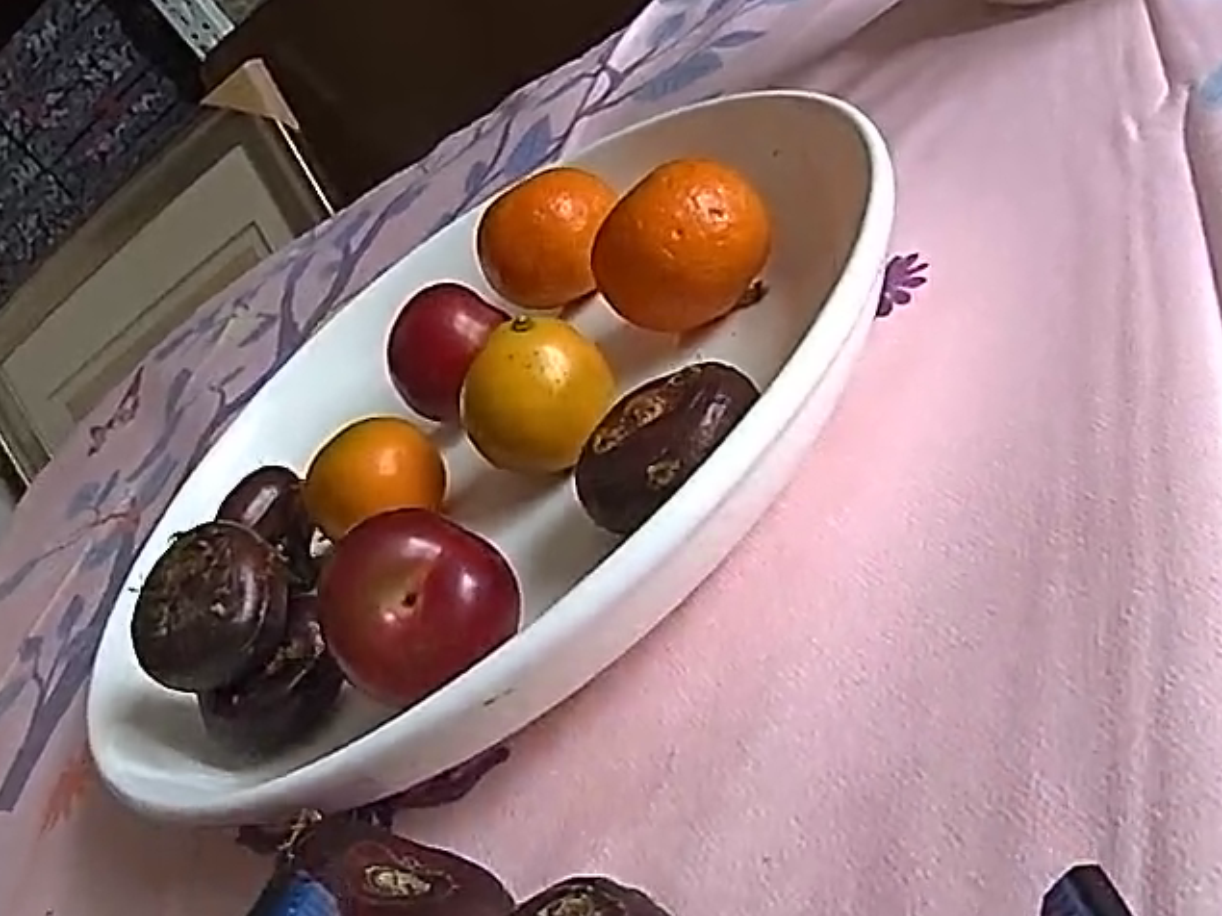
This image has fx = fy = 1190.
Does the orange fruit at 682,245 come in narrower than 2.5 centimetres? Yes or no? No.
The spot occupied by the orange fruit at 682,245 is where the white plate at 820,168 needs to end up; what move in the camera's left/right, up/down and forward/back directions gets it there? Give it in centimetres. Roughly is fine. Left: 4 centimetres, down: 3 centimetres and back: 2 centimetres.
